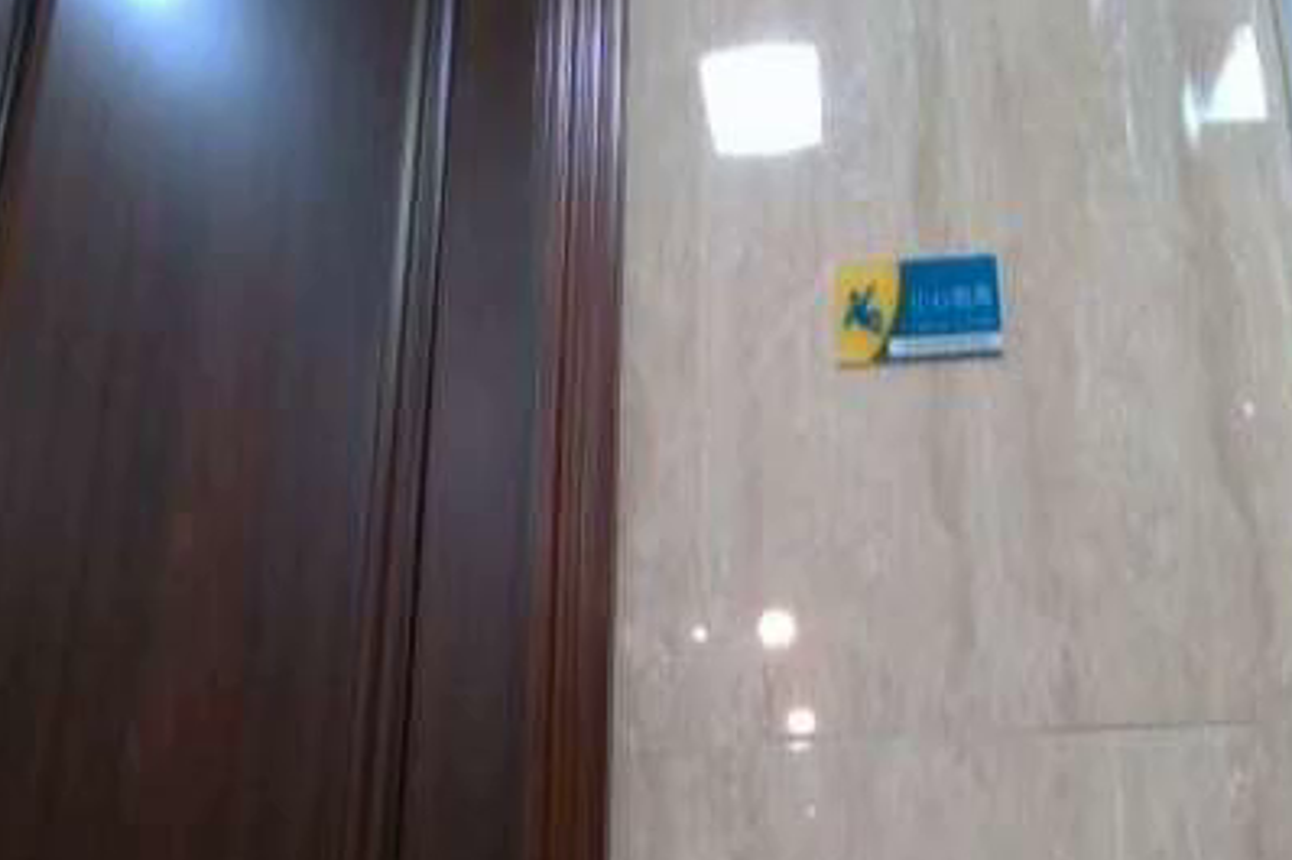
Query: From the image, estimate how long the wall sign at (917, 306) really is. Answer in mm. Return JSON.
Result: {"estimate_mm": 117}
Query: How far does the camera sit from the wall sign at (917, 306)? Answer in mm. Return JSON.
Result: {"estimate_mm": 762}
